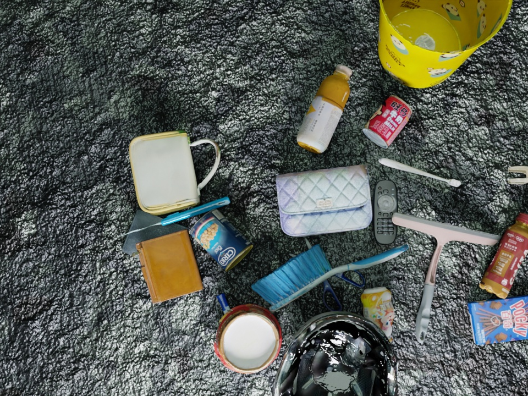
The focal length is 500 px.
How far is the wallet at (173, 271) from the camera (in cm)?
102.7
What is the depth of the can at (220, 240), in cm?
102.9
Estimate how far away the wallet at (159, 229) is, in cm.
106.0
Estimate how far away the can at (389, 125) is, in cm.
105.5
